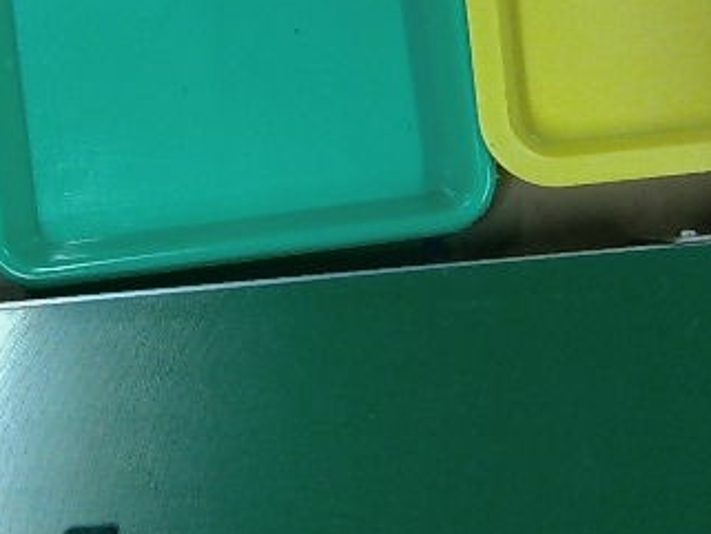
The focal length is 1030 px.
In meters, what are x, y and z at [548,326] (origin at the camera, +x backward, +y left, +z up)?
(-0.451, -0.083, -0.026)

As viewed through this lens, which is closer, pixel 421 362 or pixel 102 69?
pixel 421 362

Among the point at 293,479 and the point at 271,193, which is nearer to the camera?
the point at 293,479

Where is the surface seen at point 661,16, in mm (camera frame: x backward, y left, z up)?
(-512, -155, 126)

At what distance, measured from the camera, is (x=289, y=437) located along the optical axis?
45.6cm

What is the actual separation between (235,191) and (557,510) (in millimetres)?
214

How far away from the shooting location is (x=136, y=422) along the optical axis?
45.6 centimetres

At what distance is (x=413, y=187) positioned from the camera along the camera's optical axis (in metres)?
0.518

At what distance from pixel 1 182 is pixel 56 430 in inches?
5.05

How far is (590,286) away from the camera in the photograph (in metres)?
0.450

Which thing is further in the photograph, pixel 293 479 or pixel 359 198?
pixel 359 198

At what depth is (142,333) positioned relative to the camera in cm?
45.4

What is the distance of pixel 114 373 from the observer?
455mm

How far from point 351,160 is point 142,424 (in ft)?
0.536

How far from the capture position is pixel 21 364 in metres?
0.455

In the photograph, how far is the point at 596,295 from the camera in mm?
450

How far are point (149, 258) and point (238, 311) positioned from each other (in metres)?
0.068

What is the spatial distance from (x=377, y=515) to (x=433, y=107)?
0.197 metres

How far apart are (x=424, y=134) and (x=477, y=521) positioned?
18.7 centimetres

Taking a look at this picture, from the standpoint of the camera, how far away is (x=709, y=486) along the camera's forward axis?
0.455 m

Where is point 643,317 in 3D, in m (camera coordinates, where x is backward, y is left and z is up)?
(-0.451, -0.125, -0.022)
